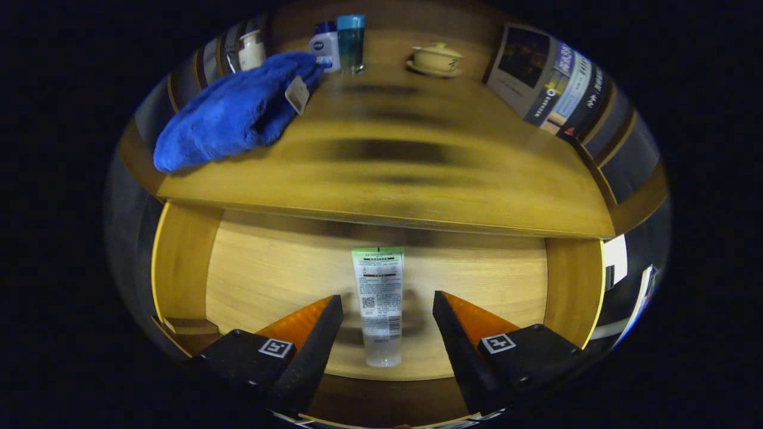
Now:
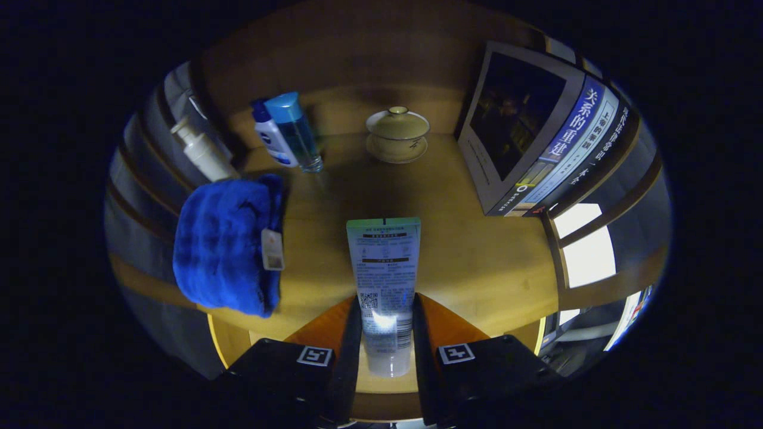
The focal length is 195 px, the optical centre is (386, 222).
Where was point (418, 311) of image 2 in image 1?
on the gripper
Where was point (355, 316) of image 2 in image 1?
on the gripper
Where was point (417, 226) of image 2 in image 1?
moved
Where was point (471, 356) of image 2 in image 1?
on the gripper
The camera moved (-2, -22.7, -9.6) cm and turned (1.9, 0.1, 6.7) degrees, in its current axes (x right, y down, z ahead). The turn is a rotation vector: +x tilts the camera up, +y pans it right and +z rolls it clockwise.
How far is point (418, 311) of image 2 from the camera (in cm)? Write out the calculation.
In image 1: it moves with the camera, so can't triangulate
Estimated depth ~ 11.9 cm
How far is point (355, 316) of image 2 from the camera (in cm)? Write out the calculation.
In image 1: it moves with the camera, so can't triangulate
Estimated depth ~ 11.6 cm
